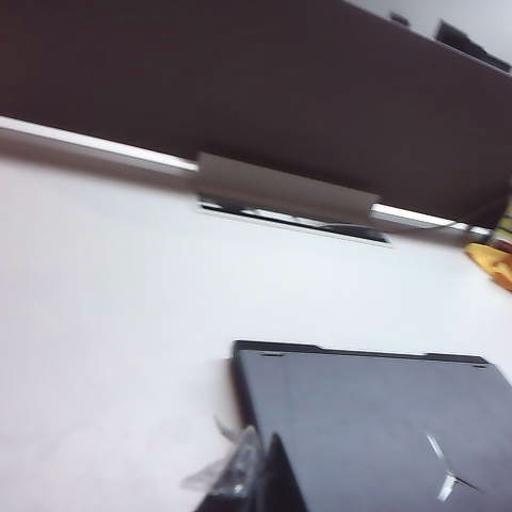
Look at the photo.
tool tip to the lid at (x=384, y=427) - 41.0 cm
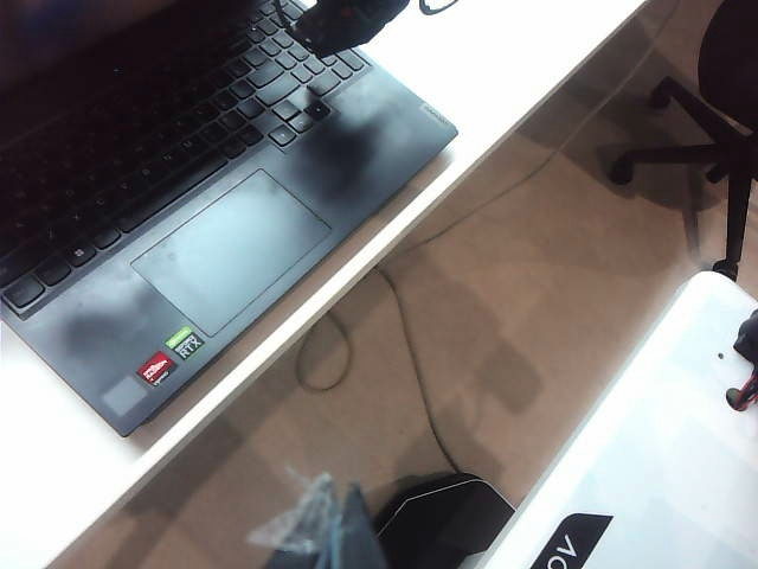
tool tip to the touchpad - 31.3 cm
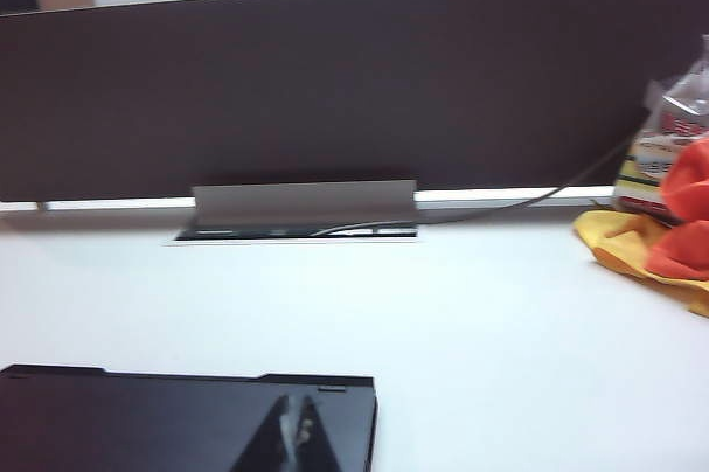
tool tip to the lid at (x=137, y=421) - 40.2 cm
